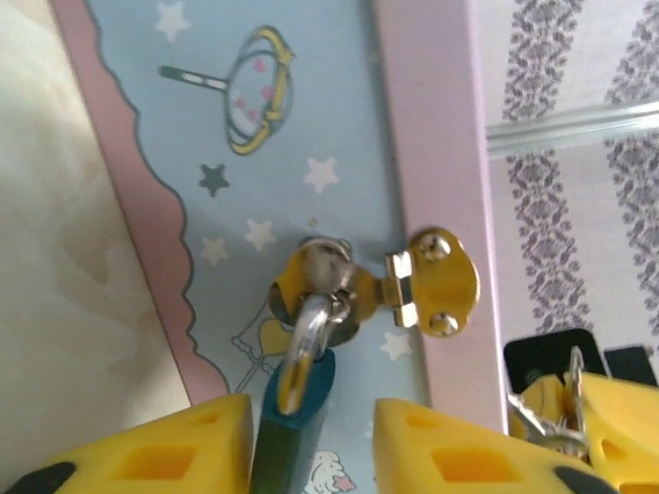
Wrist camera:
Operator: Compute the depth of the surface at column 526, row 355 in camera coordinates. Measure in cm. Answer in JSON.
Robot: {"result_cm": 22.1}
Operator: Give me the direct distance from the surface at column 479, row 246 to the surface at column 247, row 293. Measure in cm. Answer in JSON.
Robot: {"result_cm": 4.9}
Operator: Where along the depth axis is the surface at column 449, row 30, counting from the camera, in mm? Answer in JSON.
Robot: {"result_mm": 76}
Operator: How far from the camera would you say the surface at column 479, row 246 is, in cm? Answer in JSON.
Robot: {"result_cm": 8.7}
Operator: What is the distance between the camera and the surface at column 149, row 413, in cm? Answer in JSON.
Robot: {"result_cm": 9.8}
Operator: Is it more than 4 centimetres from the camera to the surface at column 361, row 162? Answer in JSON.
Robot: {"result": true}
